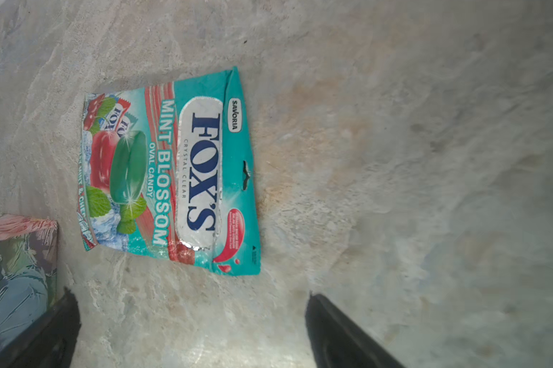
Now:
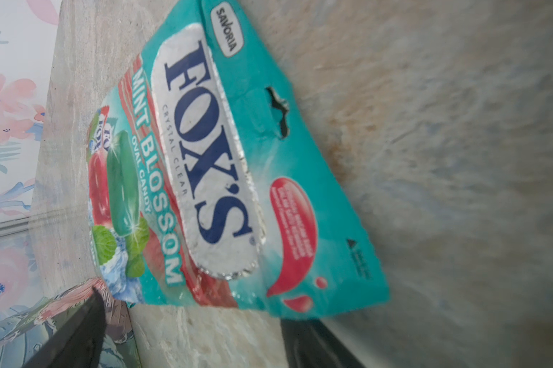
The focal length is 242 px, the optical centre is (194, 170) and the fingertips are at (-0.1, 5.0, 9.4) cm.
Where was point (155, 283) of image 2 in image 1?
[142, 241]
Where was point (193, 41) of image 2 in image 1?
[216, 112]
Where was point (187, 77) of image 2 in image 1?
[206, 132]
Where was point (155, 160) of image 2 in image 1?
[167, 168]
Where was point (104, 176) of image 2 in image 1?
[110, 154]
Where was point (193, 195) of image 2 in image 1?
[189, 200]
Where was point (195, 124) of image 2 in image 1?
[203, 162]
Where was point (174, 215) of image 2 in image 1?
[170, 206]
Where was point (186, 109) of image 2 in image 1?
[200, 151]
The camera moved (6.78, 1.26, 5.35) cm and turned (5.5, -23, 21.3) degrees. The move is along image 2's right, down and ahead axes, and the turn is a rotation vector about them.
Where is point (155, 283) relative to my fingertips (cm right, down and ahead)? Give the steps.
Same point in image 1: (142, 241)
Lens distortion: small
Corrected for the turn = (142, 241) rotated by (-5.5, 23, -21.3) degrees = (274, 265)
Disparity in x = 274 - 155 = 119 px
Pixels from centre = 274 - 194 = 80 px
Depth = (focal length * move right - pixels from centre * move ahead) / disparity = (242 * 6.78 - 80 * 5.35) / 119 = (1640.76 - 428) / 119 = 1212.76 / 119 = 10.2 cm
Right of the camera: about -1.6 cm
Down from the camera: about 4.5 cm
From the fingertips = (right, down, depth) - fingertips = (-1.6, 4.5, 10.2) - (-0.1, 5.0, 9.4) = (-1.5, -0.5, 0.8) cm
Is that point where the fingertips would close? maybe
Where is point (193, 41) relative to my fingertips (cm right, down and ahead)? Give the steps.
Same point in image 1: (216, 112)
Lens distortion: small
Corrected for the turn = (216, 112) rotated by (-5.5, 23, -21.3) degrees = (298, 108)
Disparity in x = 298 - 193 = 105 px
Pixels from centre = 298 - 194 = 104 px
Depth = (focal length * move right - pixels from centre * move ahead) / disparity = (242 * 6.78 - 104 * 5.35) / 105 = (1640.76 - 556.4) / 105 = 1084.36 / 105 = 10.3 cm
Right of the camera: about 0.0 cm
Down from the camera: about -5.2 cm
From the fingertips = (right, down, depth) - fingertips = (0.0, -5.2, 10.3) - (-0.1, 5.0, 9.4) = (0.1, -10.2, 0.9) cm
Is that point where the fingertips would close? no
